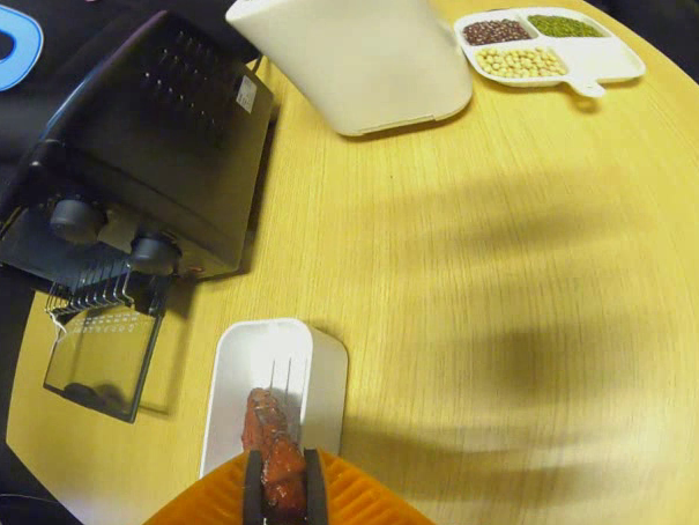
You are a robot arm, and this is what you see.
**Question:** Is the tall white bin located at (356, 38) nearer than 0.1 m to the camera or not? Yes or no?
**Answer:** No.

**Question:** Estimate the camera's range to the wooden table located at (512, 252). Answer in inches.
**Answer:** I'd estimate 8.3 in.

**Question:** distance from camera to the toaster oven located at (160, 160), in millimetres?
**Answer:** Somewhere near 229 mm.

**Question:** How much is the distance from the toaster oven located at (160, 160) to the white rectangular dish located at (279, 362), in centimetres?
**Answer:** approx 17.8 cm

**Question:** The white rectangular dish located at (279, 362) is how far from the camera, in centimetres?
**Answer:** 23.1 cm from the camera.

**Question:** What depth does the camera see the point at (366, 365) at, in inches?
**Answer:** About 8.8 in from the camera.

